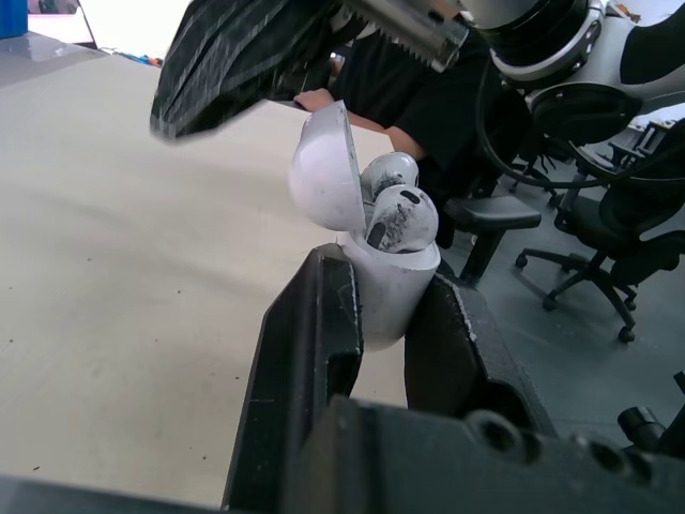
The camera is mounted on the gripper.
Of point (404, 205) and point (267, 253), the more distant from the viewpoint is point (267, 253).
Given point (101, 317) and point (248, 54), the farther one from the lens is point (101, 317).
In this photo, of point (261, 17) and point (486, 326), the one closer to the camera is point (486, 326).
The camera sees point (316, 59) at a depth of 13 cm.
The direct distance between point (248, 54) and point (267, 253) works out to 21 cm.
